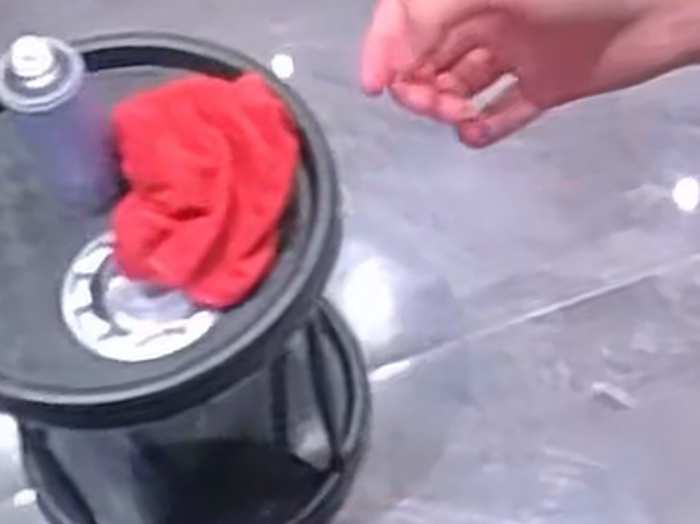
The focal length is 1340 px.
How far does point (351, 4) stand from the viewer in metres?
1.98

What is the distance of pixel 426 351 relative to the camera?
1.61 meters

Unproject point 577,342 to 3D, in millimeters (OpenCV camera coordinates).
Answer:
(272, 97, 1589)

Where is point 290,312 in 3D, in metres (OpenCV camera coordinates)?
(-0.048, 0.041, 1.122)

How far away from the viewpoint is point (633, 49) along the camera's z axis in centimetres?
48.3

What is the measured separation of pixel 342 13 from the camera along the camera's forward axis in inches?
78.93

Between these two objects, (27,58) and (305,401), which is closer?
(27,58)

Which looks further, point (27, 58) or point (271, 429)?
point (271, 429)

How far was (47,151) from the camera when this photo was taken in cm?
121.7

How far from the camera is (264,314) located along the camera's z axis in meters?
1.11

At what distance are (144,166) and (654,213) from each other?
761 millimetres

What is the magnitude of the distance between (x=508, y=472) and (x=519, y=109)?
3.385ft

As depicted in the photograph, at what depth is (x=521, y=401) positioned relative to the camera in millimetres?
1560

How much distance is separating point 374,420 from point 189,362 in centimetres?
50.5

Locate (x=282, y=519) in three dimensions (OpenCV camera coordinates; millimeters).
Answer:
(-72, 283, 1511)

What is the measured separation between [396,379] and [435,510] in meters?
0.17

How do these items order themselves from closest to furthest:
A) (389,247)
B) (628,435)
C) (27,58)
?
(27,58) < (628,435) < (389,247)

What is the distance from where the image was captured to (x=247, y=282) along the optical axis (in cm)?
113.2

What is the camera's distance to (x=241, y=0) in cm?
199.6

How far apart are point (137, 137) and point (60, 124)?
13.4 cm

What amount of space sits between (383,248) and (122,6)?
0.58 metres

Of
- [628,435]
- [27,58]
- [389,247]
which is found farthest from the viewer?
[389,247]
